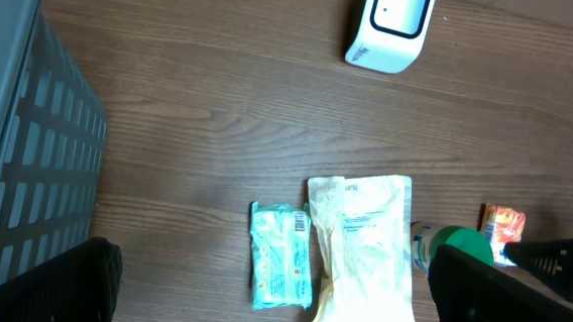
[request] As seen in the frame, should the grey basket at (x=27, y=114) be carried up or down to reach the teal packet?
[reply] down
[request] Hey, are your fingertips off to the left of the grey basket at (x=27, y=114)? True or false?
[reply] false
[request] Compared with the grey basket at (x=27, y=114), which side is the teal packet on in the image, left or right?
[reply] right
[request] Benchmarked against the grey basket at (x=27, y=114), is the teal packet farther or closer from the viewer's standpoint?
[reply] farther
